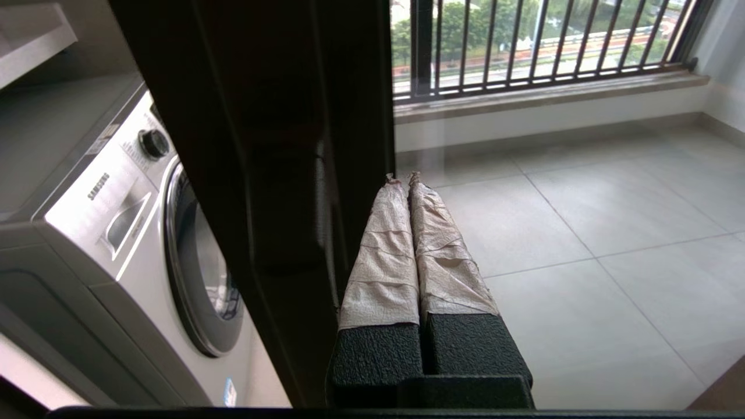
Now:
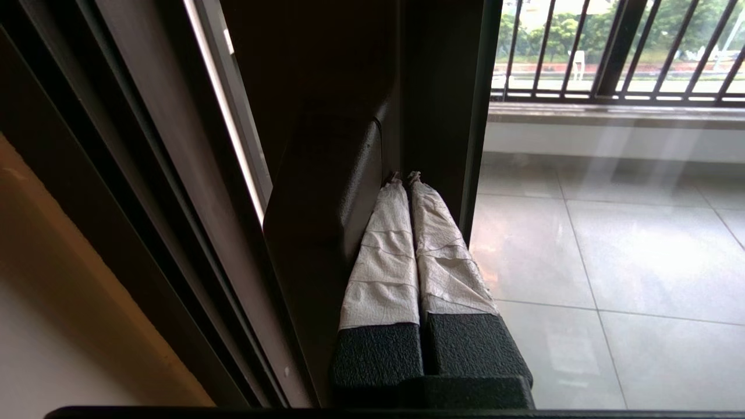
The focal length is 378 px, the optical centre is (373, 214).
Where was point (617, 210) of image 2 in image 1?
[455, 191]
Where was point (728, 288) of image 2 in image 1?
[544, 237]
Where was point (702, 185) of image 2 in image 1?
[515, 157]
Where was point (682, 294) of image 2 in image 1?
[513, 251]
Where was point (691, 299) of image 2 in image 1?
[520, 254]
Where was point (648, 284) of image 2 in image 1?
[488, 250]
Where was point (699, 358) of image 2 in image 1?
[532, 301]
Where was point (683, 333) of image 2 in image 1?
[518, 284]
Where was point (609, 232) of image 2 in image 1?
[451, 212]
